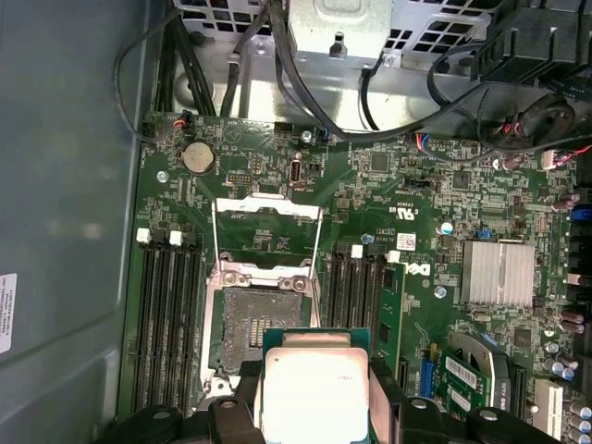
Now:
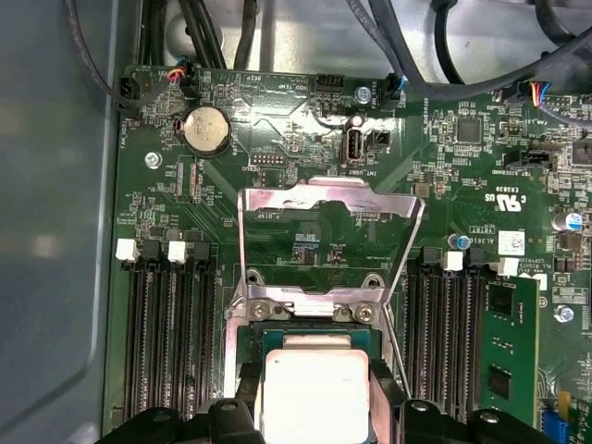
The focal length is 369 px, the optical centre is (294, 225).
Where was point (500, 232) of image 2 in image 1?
[398, 234]
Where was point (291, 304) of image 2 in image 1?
[250, 276]
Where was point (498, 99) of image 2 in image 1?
[401, 141]
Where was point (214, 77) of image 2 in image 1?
[205, 121]
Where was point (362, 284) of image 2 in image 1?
[299, 265]
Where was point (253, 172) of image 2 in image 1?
[229, 187]
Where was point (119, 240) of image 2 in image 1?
[138, 229]
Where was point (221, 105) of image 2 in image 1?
[209, 141]
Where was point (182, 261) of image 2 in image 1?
[179, 244]
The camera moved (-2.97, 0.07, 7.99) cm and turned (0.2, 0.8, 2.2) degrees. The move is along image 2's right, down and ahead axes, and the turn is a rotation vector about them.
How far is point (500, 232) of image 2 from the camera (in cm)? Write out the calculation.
Match in image 1: (398, 234)
Lens distortion: small
Corrected for the turn = (398, 234) rotated by (-0.2, -0.8, -2.2) degrees = (393, 231)
Shift in x = 393 - 500 = -107 px
Pixels from centre = 393 - 294 = 99 px
Depth = (focal length * move right - pixels from centre * move ahead) / shift = (369 * (-2.97) - 99 * 7.99) / (-107) = (-1095.93 - 791.01) / (-107) = -1886.94 / (-107) = 17.6 cm
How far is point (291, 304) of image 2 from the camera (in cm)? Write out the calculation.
Match in image 1: (250, 276)
Lens distortion: small
Corrected for the turn = (250, 276) rotated by (-0.2, -0.8, -2.2) degrees = (247, 279)
Shift in x = 247 - 291 = -44 px
Pixels from centre = 247 - 294 = -47 px
Depth = (focal length * move right - pixels from centre * move ahead) / shift = (369 * (-2.97) - (-47) * 7.99) / (-44) = (-1095.93 - (-375.53)) / (-44) = -720.4 / (-44) = 16.4 cm
